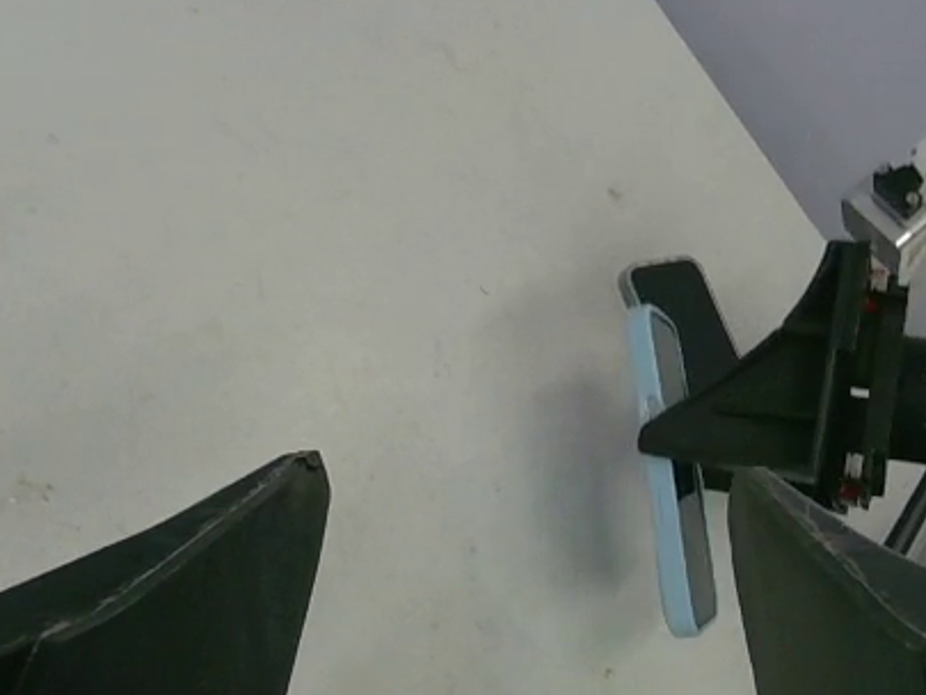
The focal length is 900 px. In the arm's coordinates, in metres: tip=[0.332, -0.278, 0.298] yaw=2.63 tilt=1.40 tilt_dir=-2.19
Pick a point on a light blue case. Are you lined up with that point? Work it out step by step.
Light blue case: at (687, 574)
Spot straight below the gripper: (151, 687)
Gap right in the picture ≈ 0.184 m
Gap up in the picture ≈ 0.052 m
Picture right, in the arm's axes = (cos(yaw), sin(yaw)) = (cos(2.63), sin(2.63)) = (-0.872, 0.490)
Picture up, in the arm's axes = (-sin(yaw), cos(yaw)) = (-0.490, -0.872)
Move = gap right × picture right + gap up × picture up = 0.184 × (-0.872, 0.490) + 0.052 × (-0.490, -0.872) = (-0.186, 0.045) m
New position = tip + move = (0.332, -0.278) + (-0.186, 0.045) = (0.146, -0.233) m
Distance to move = √((-0.186)² + 0.045²) = 0.191 m
Lined up (within 0.02 m)? 0.191 ≥ 0.02, so no
